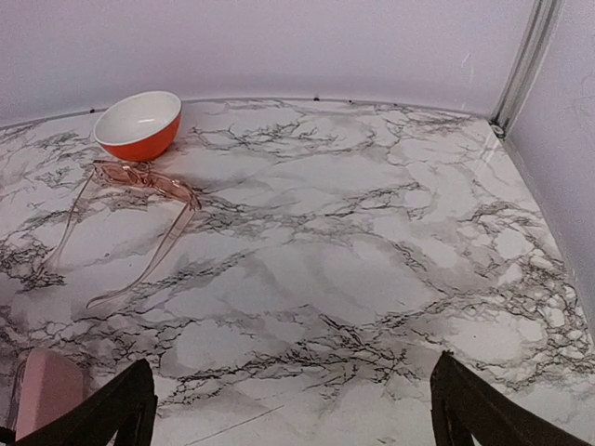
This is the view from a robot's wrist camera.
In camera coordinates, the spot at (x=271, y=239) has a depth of 30.6 cm.
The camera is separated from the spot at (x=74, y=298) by 25.8 cm.
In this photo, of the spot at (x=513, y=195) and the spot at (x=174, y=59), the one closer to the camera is the spot at (x=513, y=195).
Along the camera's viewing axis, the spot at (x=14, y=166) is 38.9 cm out.
